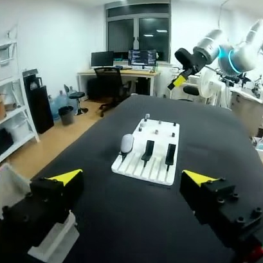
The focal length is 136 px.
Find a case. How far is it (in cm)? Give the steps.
Pixel: (125, 143)
Endpoints: (125, 154), (128, 133)
Size in the image = sqrt((128 - 125)^2 + (154 - 133)^2) = 21 px
True size: about 5.4 cm
Depth = focal length * true size / size in the image = 136 * 5.4 / 21 = 35.0 cm
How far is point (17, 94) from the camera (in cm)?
144.4
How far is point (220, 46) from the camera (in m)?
0.40
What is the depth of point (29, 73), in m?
1.54
